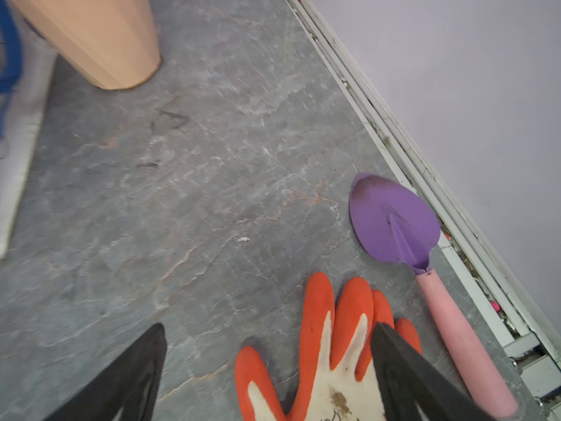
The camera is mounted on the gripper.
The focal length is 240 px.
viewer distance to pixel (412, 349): 3.2 in
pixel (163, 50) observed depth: 13.5 in
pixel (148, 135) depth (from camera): 11.2 in
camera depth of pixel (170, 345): 8.0 in
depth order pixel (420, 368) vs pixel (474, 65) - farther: pixel (474, 65)
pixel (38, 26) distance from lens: 8.9 in
